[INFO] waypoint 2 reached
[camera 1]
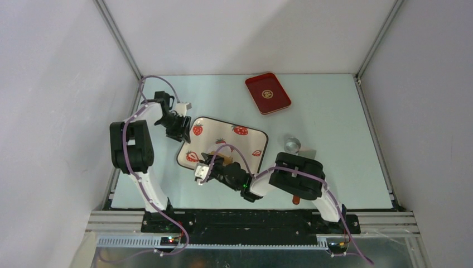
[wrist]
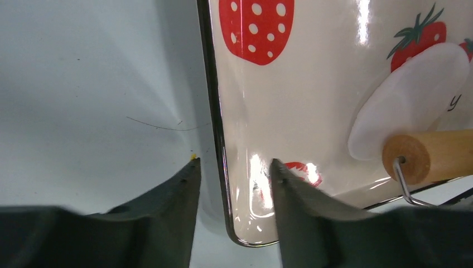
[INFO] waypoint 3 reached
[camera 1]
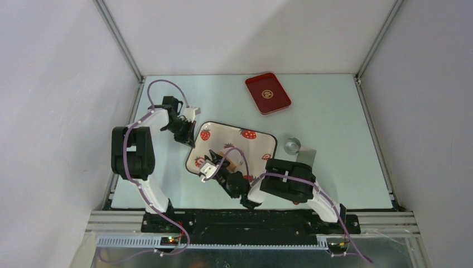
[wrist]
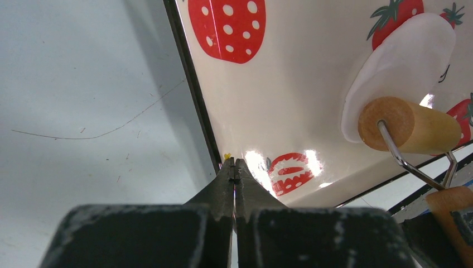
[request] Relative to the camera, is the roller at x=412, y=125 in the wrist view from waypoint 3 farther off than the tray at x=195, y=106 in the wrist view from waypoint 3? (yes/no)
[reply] Yes
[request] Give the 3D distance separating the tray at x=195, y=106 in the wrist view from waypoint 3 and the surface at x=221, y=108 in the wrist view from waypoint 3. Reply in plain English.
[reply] Measured in 3D, the distance from the tray at x=195, y=106 in the wrist view from waypoint 3 to the surface at x=221, y=108 in the wrist view from waypoint 3 is 0.7 inches.
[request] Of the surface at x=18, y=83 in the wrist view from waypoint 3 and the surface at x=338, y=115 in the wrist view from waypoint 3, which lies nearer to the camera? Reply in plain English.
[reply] Of the surface at x=18, y=83 in the wrist view from waypoint 3 and the surface at x=338, y=115 in the wrist view from waypoint 3, nearest the camera position is the surface at x=18, y=83 in the wrist view from waypoint 3.
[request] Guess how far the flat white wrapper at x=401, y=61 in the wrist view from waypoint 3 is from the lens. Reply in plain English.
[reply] The picture puts the flat white wrapper at x=401, y=61 in the wrist view from waypoint 3 at a depth of 7.5 inches.
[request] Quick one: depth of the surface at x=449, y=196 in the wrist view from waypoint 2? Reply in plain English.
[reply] The distance from the camera to the surface at x=449, y=196 in the wrist view from waypoint 2 comes out to 13.5 inches.
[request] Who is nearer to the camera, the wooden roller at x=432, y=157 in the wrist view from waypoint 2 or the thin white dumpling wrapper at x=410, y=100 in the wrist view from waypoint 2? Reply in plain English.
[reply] The wooden roller at x=432, y=157 in the wrist view from waypoint 2 and the thin white dumpling wrapper at x=410, y=100 in the wrist view from waypoint 2 differ in depth, and the closer of them is the wooden roller.
